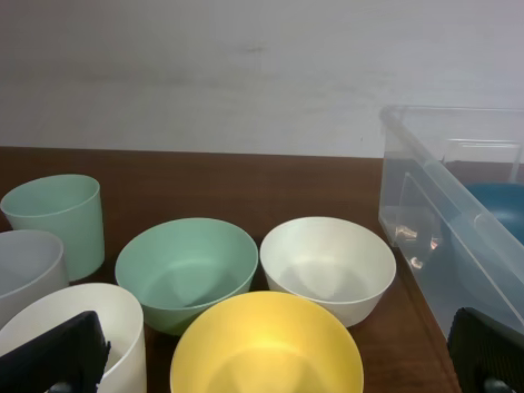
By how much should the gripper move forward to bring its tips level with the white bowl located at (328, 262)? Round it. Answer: 10in
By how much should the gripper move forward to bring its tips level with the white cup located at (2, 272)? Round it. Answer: 6in
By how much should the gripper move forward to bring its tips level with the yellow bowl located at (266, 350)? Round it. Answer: 5in
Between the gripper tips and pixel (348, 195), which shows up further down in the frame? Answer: the gripper tips
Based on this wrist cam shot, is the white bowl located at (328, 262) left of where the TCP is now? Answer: no
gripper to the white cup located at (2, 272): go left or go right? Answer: left
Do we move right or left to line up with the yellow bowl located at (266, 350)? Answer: left
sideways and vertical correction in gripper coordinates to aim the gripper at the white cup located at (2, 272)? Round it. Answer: left 8in and down 4in
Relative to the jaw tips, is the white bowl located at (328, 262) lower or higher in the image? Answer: higher
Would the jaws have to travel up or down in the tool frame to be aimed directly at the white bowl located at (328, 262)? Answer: down
